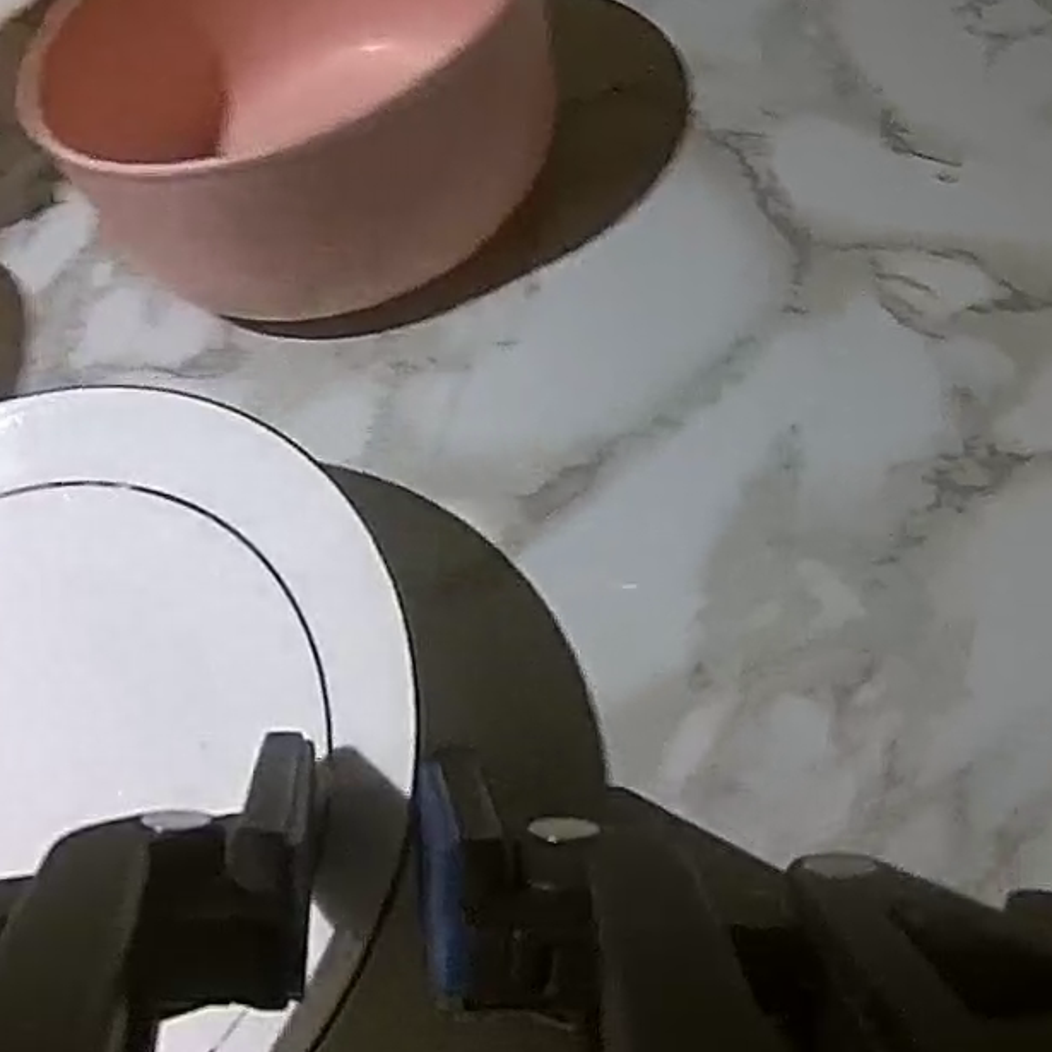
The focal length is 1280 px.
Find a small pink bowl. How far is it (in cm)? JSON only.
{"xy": [337, 69], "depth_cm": 31.9}
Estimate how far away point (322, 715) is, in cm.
16.6
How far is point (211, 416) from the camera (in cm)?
19.5
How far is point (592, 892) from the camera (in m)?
0.091
